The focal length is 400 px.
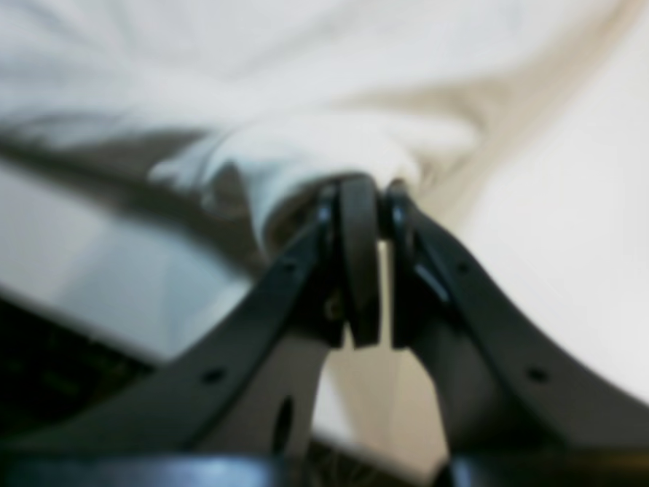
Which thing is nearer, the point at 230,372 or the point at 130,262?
the point at 230,372

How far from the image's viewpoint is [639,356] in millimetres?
158

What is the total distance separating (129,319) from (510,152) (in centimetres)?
20.4

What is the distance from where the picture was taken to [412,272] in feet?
0.293

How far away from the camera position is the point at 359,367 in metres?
0.176

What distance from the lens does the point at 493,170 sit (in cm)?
19.5

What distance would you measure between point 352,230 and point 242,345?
39mm

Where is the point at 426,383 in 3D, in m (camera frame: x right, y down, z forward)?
(0.044, 0.060, 0.169)

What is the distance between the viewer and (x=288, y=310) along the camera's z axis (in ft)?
0.245

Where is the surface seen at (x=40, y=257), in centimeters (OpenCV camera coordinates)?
(-13.8, 0.7, 21.6)

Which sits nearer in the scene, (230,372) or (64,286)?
(230,372)

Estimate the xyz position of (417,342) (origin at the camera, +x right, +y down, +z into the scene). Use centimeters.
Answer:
(2.3, 2.4, 9.7)

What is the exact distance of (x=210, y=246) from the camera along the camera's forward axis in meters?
0.204

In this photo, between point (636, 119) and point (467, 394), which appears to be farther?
point (636, 119)

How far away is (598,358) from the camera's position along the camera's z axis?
0.525 feet

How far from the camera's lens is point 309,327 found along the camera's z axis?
0.085 m

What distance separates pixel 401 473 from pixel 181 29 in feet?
0.785

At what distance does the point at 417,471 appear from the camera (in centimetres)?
16.1

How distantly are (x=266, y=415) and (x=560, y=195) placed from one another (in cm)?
18.3

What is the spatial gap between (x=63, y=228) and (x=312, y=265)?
185 mm

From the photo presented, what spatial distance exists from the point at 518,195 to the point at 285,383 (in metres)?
0.164
